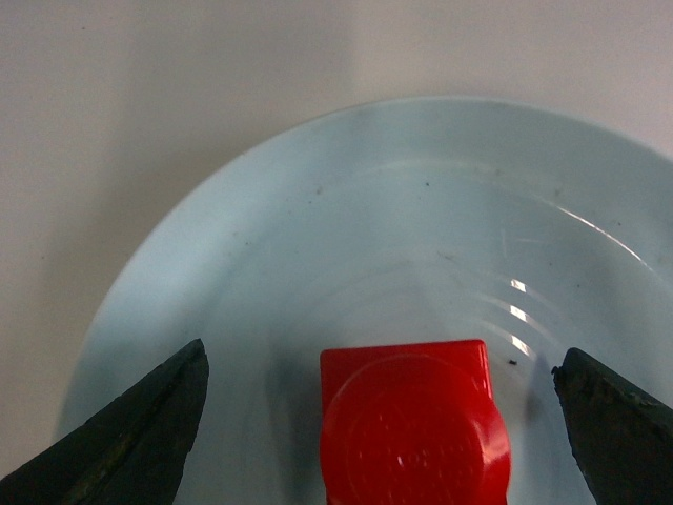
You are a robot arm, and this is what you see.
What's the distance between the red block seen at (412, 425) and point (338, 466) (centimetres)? 1.4 cm
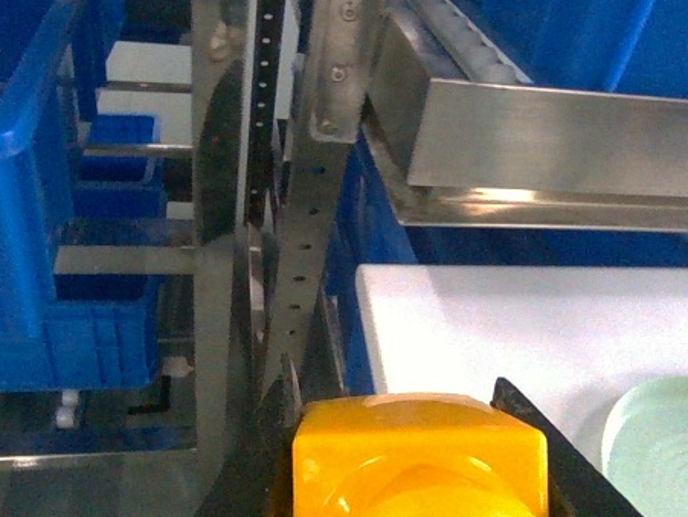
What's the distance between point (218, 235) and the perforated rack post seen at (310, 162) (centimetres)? 10.6 cm
